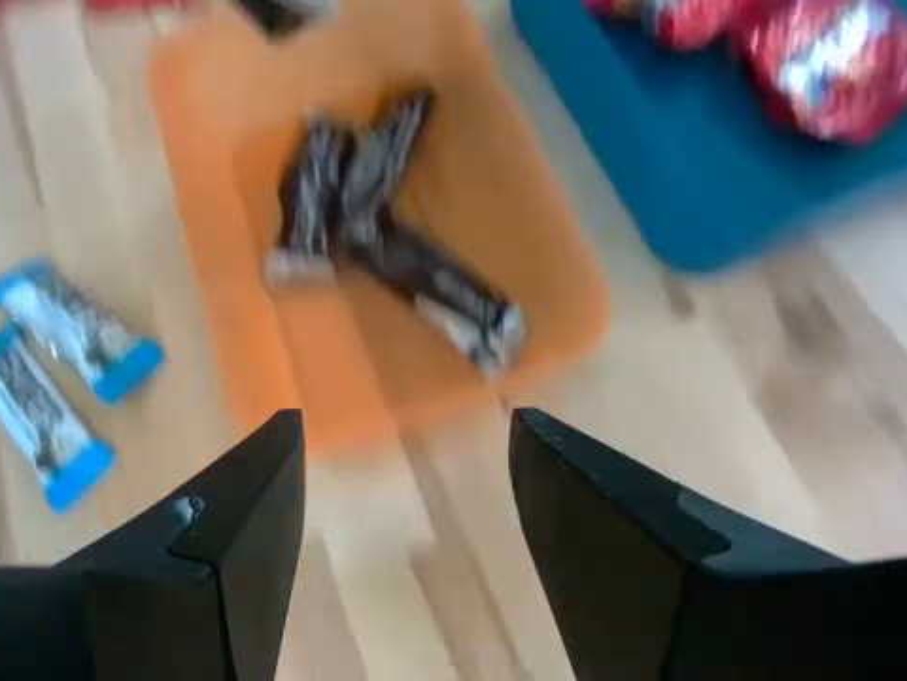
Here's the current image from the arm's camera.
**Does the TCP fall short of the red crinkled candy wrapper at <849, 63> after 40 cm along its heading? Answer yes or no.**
no

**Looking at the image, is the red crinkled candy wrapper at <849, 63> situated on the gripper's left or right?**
right

